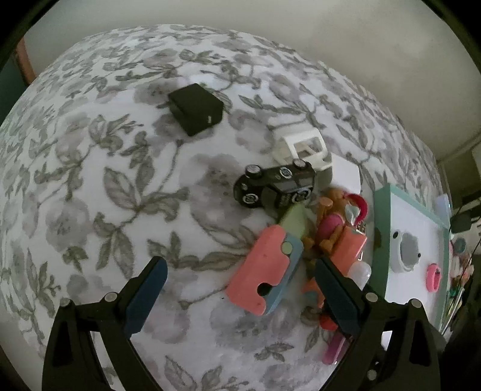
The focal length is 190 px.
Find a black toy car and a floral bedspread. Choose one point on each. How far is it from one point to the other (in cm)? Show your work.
Black toy car: at (274, 188), depth ≈ 13.8 cm
Floral bedspread: at (105, 186), depth ≈ 14.3 cm
Gap in the image plane ≈ 15.5 cm
Depth gap = 14.3 − 13.8 = 0.5 cm
Distance = √(gap in the image plane² + depth gap²) = √(15.5² + 0.5²) = 15.5 cm
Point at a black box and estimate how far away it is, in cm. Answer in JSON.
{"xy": [197, 110], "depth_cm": 15.0}
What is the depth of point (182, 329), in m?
0.123
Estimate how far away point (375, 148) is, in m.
0.222
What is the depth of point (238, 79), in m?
0.211
